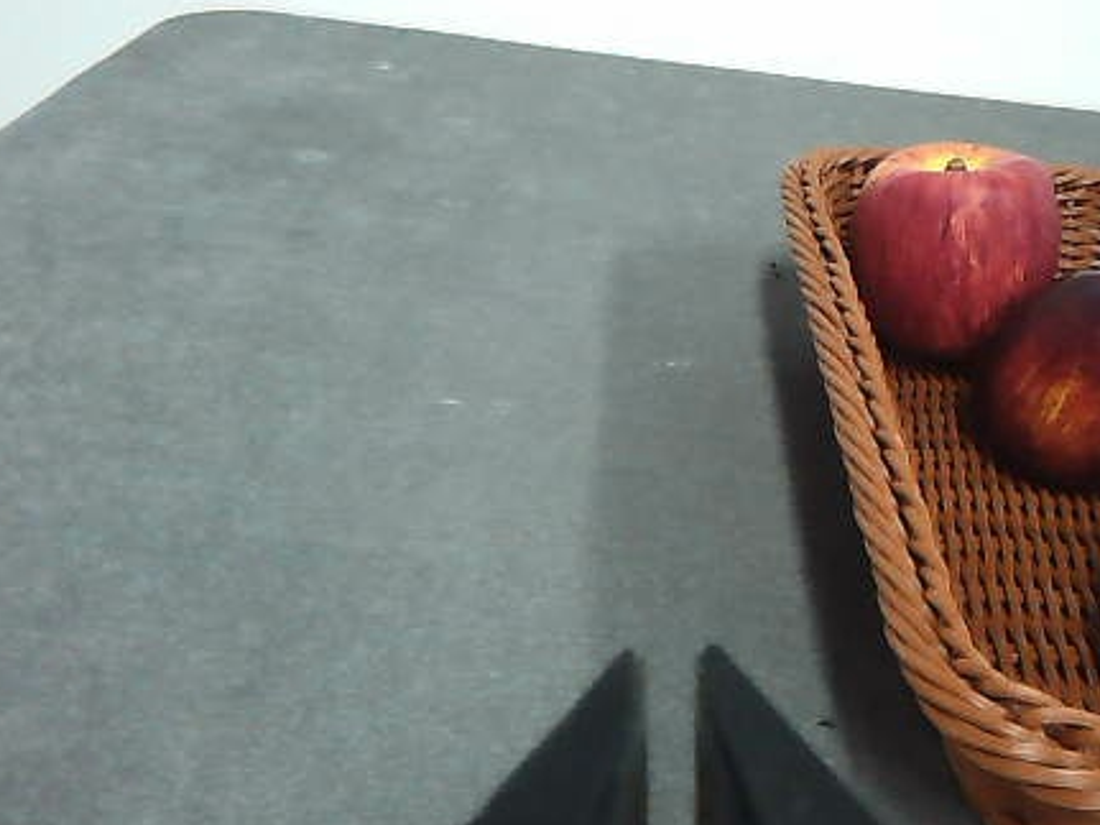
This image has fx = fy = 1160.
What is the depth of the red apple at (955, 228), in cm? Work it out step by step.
Real span: about 7.3 cm
Endpoints: (955, 141), (955, 358)
Span in pixels = 358 - 141 = 217 px
Distance = focal length * real span / span in pixels = 1160 * 7.3 / 217 = 39.0 cm
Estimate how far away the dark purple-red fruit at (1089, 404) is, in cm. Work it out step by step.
Real span: about 6.2 cm
Endpoints: (1089, 272), (1089, 486)
Span in pixels = 486 - 272 = 214 px
Distance = focal length * real span / span in pixels = 1160 * 6.2 / 214 = 33.6 cm
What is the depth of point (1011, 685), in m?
0.204
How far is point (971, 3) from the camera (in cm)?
68.1
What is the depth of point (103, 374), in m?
0.354
